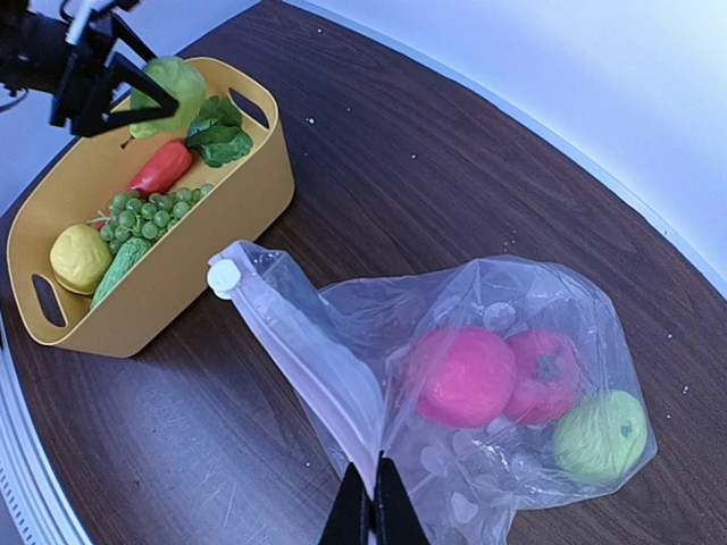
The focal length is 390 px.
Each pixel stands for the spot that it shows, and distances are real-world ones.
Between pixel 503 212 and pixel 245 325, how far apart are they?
0.281 meters

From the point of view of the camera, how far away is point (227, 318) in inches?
14.22

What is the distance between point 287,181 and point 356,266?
0.346 ft

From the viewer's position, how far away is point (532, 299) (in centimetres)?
32.5

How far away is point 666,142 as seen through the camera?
0.304 metres

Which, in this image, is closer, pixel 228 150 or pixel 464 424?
pixel 464 424

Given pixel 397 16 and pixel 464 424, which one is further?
pixel 397 16

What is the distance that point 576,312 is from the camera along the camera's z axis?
321 mm

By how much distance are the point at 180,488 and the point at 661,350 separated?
49.3 cm

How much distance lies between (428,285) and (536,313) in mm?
102

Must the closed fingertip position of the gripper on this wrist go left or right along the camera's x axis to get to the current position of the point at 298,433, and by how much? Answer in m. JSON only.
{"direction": "left", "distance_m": 0.064}

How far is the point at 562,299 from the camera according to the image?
12.83 inches

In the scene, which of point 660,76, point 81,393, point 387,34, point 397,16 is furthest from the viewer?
point 387,34

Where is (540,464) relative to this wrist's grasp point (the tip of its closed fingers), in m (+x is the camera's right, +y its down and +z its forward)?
(0.135, 0.101, 0.169)

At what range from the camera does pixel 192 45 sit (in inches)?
22.26

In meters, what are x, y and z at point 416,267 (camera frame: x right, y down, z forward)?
(0.045, -0.003, 0.363)

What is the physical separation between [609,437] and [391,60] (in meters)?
0.511

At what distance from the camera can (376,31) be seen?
526mm

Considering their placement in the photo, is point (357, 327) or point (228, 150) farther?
point (228, 150)

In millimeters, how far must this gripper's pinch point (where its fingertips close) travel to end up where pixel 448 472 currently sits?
210

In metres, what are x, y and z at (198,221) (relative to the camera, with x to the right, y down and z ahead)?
(-0.136, -0.038, 0.285)

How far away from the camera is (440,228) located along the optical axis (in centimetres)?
37.6

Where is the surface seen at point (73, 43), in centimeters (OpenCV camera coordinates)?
(-20.3, -15.5, 17.7)

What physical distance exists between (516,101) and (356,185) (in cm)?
24.1

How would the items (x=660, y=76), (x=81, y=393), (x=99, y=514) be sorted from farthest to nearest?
(x=81, y=393)
(x=99, y=514)
(x=660, y=76)

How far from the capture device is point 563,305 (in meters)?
0.323

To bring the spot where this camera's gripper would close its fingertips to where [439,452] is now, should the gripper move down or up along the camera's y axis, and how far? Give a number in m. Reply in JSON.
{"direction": "down", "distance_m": 0.084}
